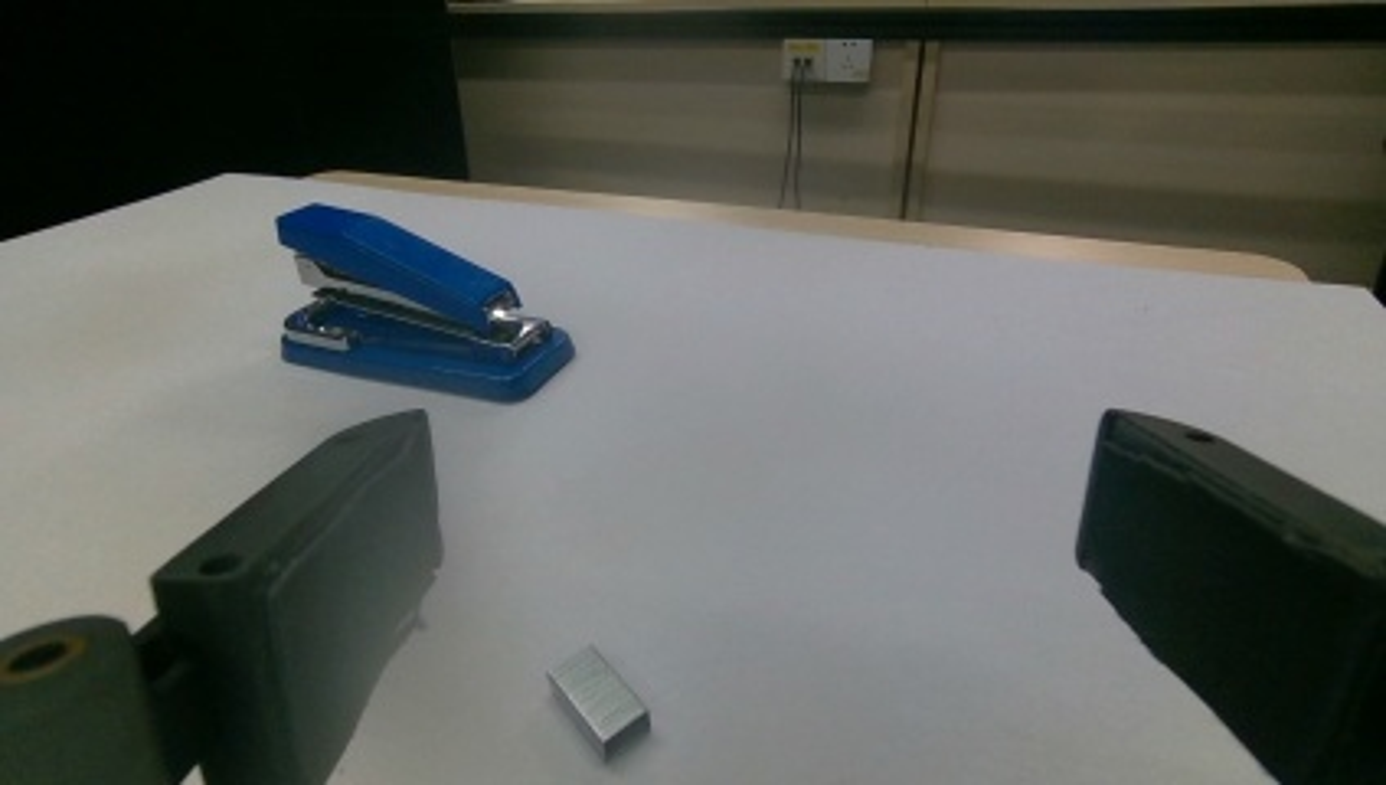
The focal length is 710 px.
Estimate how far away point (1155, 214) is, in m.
1.322
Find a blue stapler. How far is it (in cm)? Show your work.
Position in the image: (410, 318)
Endpoints: (406, 385), (434, 247)
Size in pixels = sqrt((434 - 406)**2 + (385 - 247)**2) = 141 px
Actual size ~ 5.9 cm
Distance from the camera = focal length * actual size / size in pixels = 710 * 5.9 / 141 = 29.7 cm
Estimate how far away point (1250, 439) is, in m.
0.243
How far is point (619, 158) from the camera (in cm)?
160.3
